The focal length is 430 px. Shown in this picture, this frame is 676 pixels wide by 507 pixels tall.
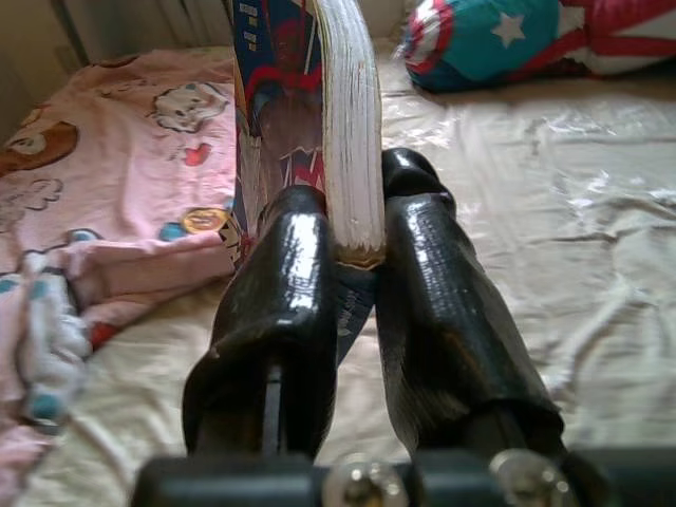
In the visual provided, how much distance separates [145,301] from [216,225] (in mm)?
165

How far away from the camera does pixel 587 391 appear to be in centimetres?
44.9

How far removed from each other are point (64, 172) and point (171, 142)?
204mm

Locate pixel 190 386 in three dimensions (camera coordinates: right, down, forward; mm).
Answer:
(-24, 23, 71)

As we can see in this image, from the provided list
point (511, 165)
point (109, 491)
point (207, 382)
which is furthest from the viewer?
point (511, 165)

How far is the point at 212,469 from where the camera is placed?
0.05 meters

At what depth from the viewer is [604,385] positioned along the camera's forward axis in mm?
453

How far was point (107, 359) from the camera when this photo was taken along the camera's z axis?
0.51m

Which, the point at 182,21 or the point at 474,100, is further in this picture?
the point at 182,21

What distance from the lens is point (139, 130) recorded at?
88.8 cm

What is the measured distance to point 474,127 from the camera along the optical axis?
34.10 inches

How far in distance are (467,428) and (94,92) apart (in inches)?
47.79

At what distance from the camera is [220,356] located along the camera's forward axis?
0.07m

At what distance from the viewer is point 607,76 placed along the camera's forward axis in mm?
972

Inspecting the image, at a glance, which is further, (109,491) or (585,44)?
(585,44)

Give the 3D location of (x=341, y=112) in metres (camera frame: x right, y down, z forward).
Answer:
(0.001, -0.025, 0.075)

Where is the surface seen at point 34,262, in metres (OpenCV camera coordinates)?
(-0.433, 0.017, 0.604)

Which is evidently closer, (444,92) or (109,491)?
(109,491)

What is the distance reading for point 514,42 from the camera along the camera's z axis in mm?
906

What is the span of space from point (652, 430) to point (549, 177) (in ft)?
1.46

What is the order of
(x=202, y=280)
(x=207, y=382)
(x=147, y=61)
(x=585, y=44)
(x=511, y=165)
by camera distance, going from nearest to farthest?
(x=207, y=382), (x=202, y=280), (x=511, y=165), (x=585, y=44), (x=147, y=61)

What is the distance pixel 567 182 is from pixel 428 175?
75.8 cm

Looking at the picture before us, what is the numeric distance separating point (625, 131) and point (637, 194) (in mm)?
211
